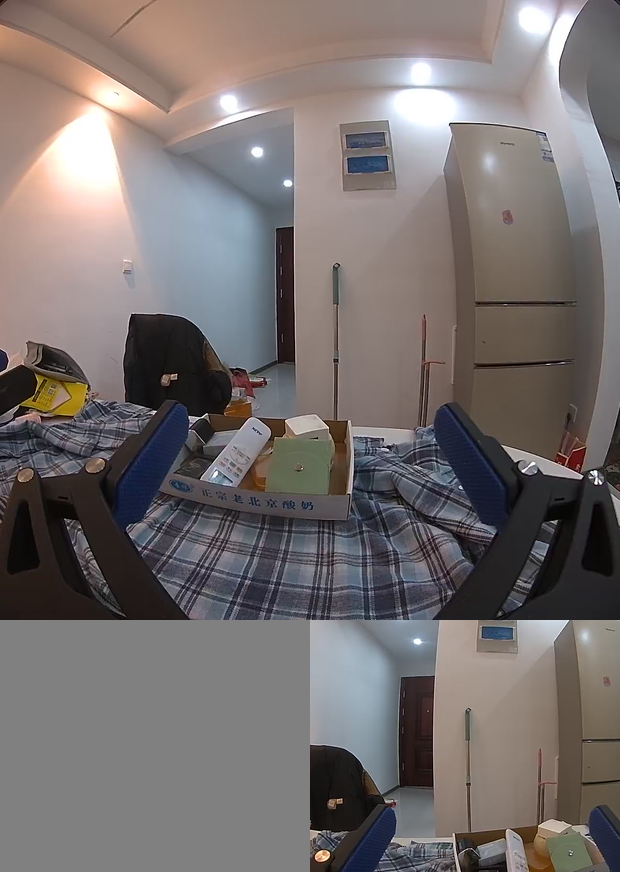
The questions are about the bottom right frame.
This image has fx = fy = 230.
The distance from the camera to the mop at (468, 768) is 1.7 metres.
The fridge at (607, 718) sits 1.2 metres from the camera.
Depth comparison of the surface at (566, 799) and the surface at (608, 703): the farther is the surface at (566, 799).
The direct distance between the fridge at (607, 718) and the mop at (468, 768) works out to 1.0 metres.
As for the chair at (331, 786) and the surface at (399, 637), the farther away is the surface at (399, 637).
Straight-line distance, the surface at (319, 773) to the chair at (331, 786): 0.1 metres.
